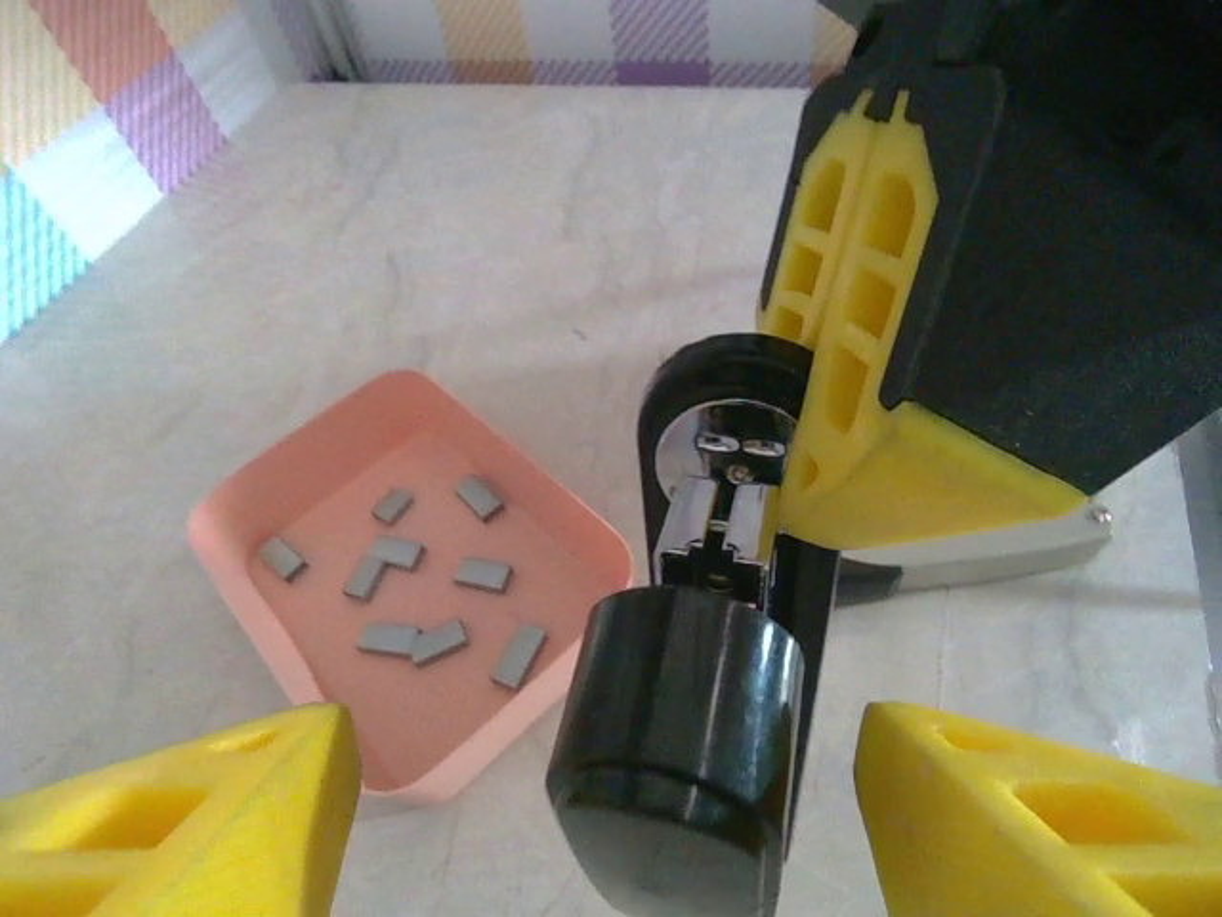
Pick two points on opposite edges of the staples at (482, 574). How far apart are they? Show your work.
Physical size: about 2.5 cm
Endpoints: (457, 570), (508, 579)
Size in the image = sqrt((508 - 457)^2 + (579 - 570)^2) = 52 px
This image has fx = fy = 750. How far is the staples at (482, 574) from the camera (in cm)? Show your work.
Depth = focal length * physical size / size in the image = 750 * 2.5 / 52 = 36.1 cm
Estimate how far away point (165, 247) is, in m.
0.568
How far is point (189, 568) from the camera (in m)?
0.372
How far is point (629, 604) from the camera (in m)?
0.088
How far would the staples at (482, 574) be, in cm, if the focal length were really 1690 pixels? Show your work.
Depth = focal length * physical size / size in the image = 1690 * 2.5 / 52 = 81.2 cm
